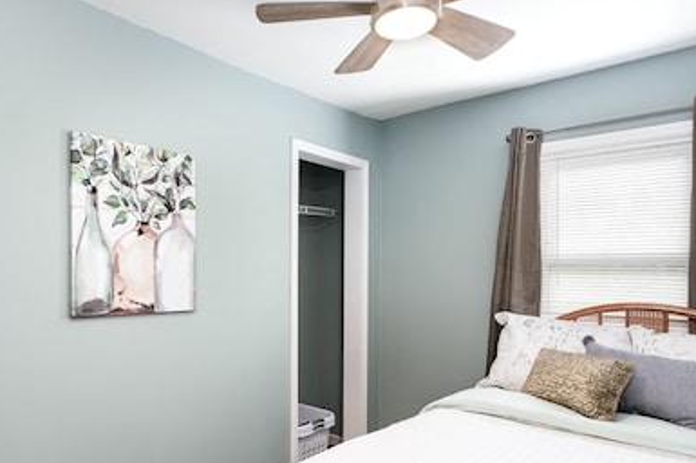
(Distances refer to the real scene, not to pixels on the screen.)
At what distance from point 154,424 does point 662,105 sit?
3031mm

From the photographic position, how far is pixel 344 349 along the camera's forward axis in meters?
3.64

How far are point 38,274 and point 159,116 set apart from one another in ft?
2.97

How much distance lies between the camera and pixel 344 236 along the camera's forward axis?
368 cm

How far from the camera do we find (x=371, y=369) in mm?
3596

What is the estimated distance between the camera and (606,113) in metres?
2.95

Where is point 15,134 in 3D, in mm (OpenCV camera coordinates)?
(-1249, -362, 1717)

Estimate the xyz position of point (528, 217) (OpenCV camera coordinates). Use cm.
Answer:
(106, -7, 305)

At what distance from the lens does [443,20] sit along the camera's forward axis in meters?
1.89

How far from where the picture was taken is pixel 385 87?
3.09m

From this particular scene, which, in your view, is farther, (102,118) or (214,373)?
(214,373)

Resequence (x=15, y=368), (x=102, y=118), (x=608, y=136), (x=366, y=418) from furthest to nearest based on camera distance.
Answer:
(x=366, y=418) > (x=608, y=136) > (x=102, y=118) > (x=15, y=368)

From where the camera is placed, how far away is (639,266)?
2828mm

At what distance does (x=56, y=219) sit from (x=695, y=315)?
292 centimetres

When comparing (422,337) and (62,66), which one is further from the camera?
(422,337)

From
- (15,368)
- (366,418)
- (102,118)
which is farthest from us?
(366,418)

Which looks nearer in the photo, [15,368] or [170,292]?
[15,368]

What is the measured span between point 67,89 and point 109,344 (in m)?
1.06

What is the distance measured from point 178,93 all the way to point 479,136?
1957 millimetres

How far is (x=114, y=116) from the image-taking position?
204cm

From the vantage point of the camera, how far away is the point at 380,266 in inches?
146

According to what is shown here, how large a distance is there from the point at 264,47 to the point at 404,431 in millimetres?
1900

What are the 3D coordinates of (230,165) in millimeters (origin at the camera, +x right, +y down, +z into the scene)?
(-637, -346, 2562)
